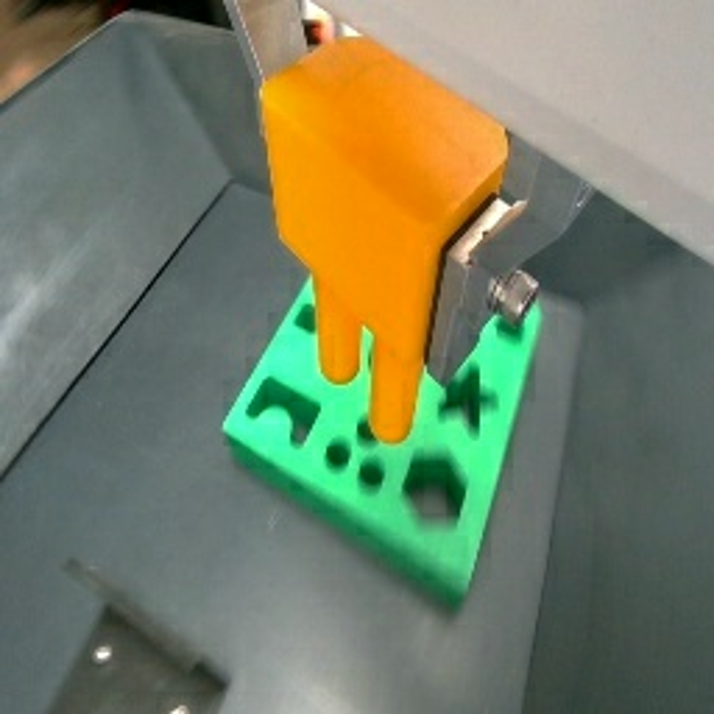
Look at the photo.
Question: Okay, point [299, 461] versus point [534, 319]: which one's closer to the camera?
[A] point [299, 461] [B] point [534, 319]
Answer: [A] point [299, 461]

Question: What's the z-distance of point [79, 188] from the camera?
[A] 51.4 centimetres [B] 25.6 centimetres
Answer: [A] 51.4 centimetres

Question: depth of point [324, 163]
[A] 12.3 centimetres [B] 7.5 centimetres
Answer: [A] 12.3 centimetres

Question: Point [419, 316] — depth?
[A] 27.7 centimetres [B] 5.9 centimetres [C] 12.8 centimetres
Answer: [C] 12.8 centimetres

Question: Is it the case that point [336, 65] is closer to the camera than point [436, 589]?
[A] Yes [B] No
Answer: [A] Yes

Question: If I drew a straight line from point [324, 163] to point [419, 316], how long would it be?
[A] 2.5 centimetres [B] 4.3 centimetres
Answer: [B] 4.3 centimetres

